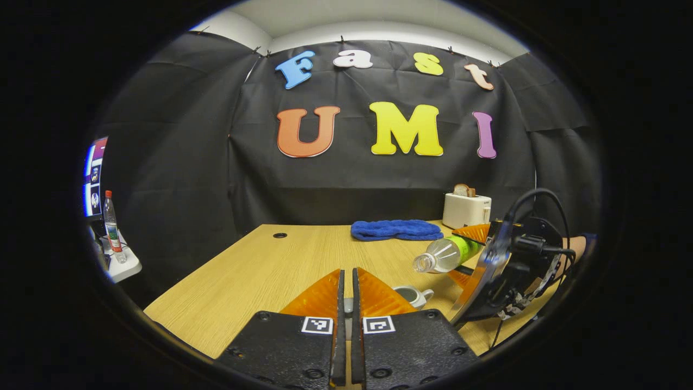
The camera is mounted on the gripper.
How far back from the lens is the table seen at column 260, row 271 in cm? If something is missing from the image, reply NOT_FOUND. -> 32.8 cm
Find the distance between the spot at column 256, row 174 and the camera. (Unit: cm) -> 72.1 cm
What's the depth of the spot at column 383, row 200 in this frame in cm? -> 71.5 cm
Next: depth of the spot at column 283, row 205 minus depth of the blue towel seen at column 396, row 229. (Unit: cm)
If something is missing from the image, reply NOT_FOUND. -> 16.9 cm
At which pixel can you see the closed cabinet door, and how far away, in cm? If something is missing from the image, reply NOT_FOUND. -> NOT_FOUND
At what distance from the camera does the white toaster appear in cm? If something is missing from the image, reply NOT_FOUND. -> 52.2 cm
